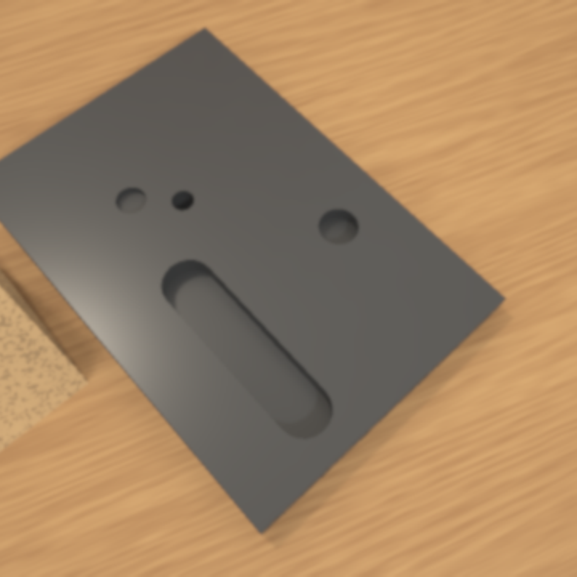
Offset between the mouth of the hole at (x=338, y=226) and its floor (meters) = 0.008 m
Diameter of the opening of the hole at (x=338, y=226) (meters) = 0.017 m
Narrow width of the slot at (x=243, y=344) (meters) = 0.022 m
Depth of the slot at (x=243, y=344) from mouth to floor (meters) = 0.010 m
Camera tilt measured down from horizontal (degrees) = 67 deg
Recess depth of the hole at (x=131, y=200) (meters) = 0.004 m
